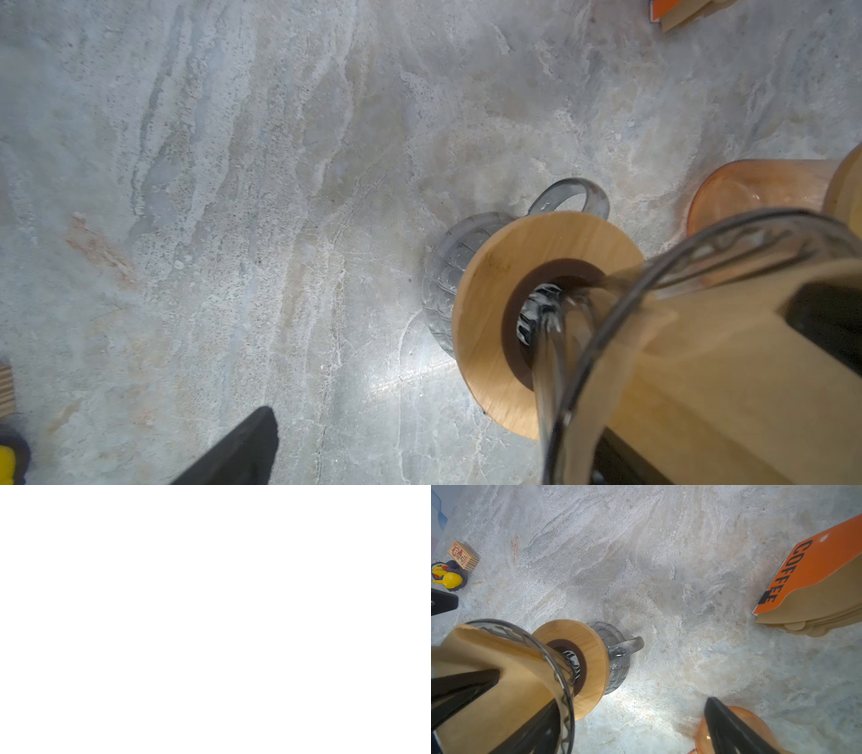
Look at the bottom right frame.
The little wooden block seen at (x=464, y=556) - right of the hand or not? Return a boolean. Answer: False
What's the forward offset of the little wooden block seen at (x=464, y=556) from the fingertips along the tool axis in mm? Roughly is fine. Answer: 275 mm.
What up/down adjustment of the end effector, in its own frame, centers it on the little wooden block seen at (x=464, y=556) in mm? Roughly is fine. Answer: 58 mm up.
